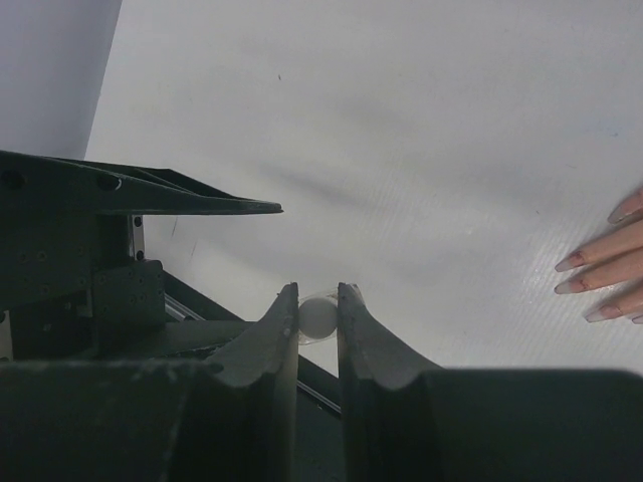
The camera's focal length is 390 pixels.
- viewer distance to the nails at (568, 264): 31 centimetres
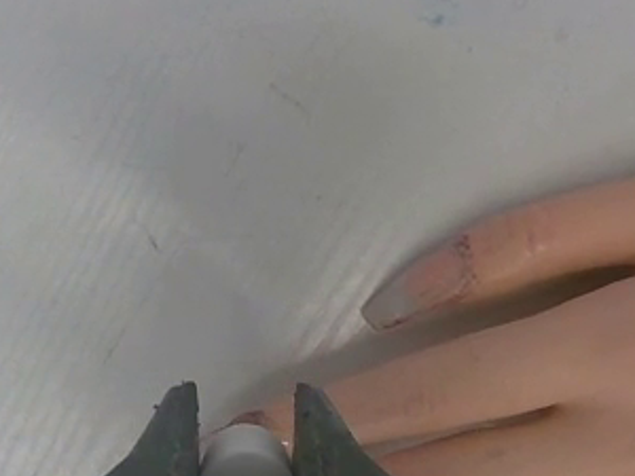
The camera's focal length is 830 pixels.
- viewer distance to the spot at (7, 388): 18 centimetres
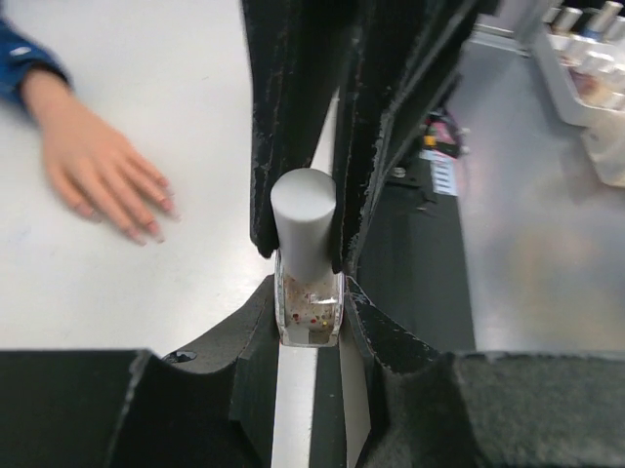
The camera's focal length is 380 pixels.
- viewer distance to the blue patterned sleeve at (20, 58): 40 centimetres
